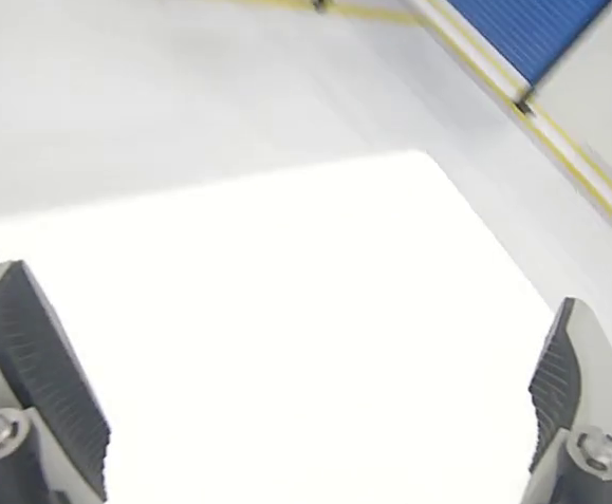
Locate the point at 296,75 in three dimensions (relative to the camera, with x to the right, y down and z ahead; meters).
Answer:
(-0.039, -0.744, 2.180)

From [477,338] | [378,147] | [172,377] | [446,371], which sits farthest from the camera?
[378,147]

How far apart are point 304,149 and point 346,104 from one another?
18.04 inches

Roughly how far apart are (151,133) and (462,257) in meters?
1.219

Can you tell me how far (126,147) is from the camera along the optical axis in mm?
1512

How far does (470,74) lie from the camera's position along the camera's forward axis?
3.115 m

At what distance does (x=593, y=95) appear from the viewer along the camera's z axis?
284.5cm

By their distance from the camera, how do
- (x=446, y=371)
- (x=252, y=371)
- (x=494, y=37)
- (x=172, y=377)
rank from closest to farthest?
1. (x=172, y=377)
2. (x=252, y=371)
3. (x=446, y=371)
4. (x=494, y=37)

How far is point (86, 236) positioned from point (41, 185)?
1.024m

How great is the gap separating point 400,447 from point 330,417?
0.237 feet

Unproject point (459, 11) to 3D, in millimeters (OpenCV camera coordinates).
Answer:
(978, -1537, 3253)

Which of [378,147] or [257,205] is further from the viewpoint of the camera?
[378,147]

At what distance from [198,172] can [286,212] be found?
3.612 feet

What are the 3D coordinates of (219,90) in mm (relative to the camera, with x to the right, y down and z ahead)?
(-314, -586, 1876)

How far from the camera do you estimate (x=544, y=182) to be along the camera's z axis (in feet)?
8.937

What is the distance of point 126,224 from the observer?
1.448 feet

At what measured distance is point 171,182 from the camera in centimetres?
150.9

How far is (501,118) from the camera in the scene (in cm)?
295.0

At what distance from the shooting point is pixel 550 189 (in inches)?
105.75

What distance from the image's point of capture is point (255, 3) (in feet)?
7.797

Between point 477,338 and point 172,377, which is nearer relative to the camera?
point 172,377

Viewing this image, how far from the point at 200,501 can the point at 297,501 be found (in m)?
0.074

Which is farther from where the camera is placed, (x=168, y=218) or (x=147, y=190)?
(x=147, y=190)
